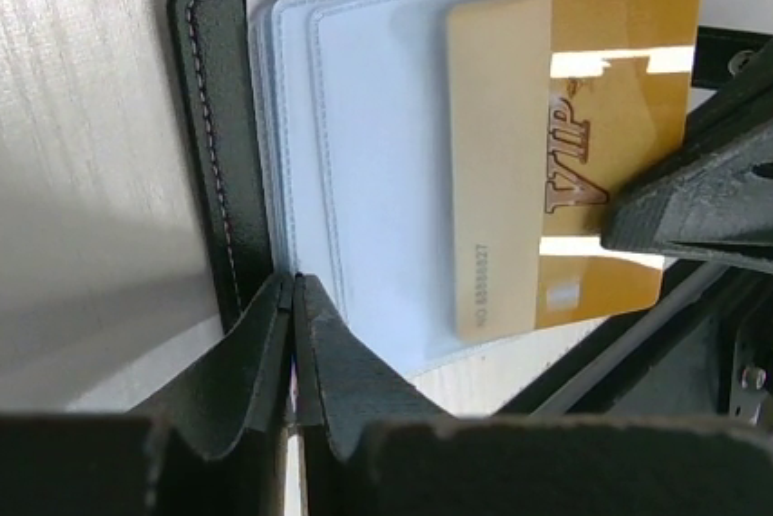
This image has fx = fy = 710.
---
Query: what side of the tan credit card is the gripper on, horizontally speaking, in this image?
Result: left
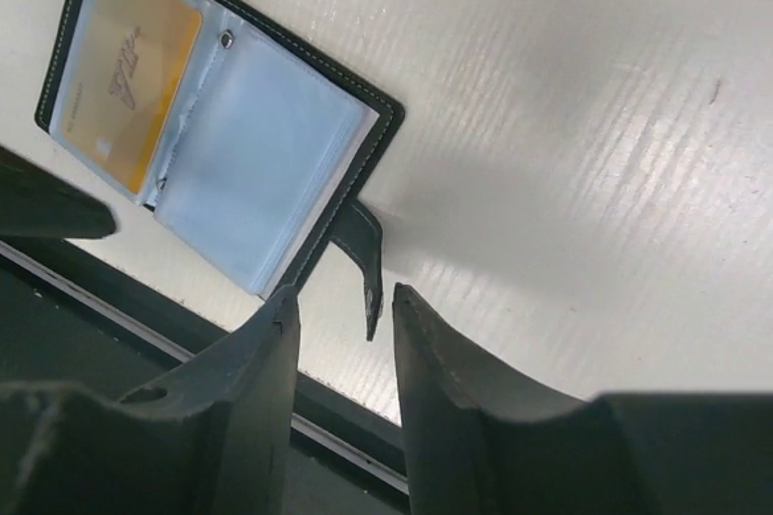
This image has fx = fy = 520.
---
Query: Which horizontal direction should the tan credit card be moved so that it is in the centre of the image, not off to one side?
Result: right
